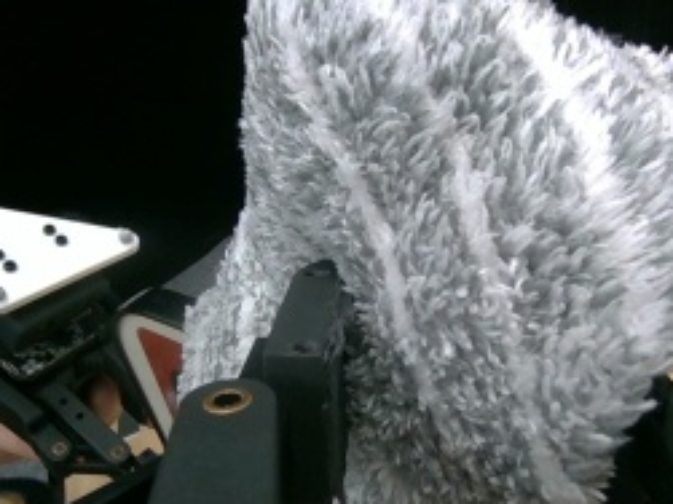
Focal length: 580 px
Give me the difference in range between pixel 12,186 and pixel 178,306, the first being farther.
90.6 centimetres.
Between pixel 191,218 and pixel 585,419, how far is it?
131.7 centimetres.
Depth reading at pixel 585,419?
7.0 centimetres.
